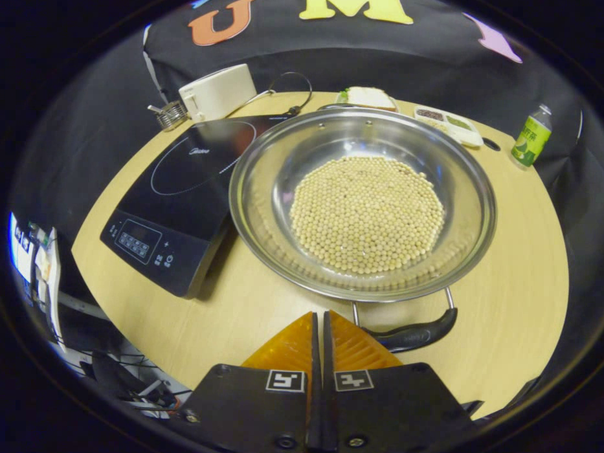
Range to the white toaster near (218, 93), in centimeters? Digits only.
41.6

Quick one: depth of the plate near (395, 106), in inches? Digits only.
15.3

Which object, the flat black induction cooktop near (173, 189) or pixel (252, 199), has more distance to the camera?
flat black induction cooktop near (173, 189)

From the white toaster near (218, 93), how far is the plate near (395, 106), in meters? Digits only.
0.453

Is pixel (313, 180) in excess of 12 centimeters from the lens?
yep

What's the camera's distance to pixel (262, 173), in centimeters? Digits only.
23.7

